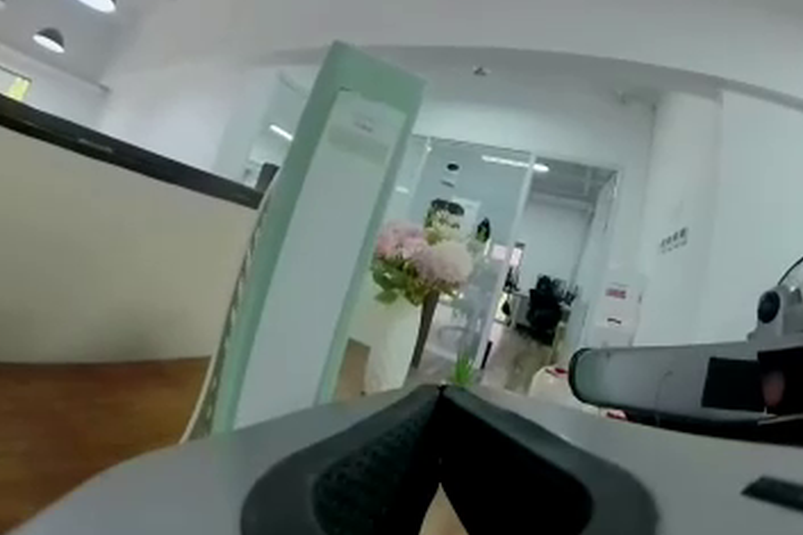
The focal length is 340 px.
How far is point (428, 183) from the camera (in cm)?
407.3
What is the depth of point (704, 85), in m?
1.416
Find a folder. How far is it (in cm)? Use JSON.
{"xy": [319, 235], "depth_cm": 11.2}
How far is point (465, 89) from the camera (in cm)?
403.6
